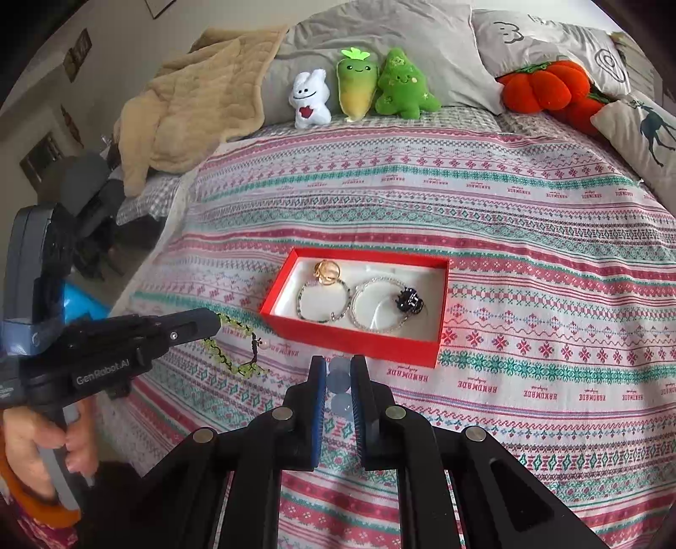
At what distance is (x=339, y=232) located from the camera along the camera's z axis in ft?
1.201

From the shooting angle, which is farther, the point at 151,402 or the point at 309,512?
the point at 151,402

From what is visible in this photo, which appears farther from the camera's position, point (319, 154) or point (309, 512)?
point (319, 154)

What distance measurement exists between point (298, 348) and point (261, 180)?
0.398 m

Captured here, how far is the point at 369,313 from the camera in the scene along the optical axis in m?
0.254

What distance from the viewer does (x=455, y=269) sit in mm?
293

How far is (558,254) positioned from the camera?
250mm

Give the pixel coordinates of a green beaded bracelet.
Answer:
(230, 351)

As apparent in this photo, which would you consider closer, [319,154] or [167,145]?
[319,154]

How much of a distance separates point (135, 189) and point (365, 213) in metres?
1.111

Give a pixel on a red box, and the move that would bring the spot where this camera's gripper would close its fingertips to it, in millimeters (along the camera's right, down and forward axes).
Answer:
[350,338], offset (9, 1, 104)

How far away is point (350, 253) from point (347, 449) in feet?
0.655

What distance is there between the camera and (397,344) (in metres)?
0.215

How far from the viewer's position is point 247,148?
1.846ft

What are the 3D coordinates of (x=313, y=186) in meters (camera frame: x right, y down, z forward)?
(-0.048, -0.206, 0.454)

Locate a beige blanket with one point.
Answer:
(190,101)

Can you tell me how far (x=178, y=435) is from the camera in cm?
24.6

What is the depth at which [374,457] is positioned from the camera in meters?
0.063

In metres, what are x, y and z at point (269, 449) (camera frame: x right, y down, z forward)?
(-0.019, 0.042, 0.060)

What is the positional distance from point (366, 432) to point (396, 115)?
2.364 ft
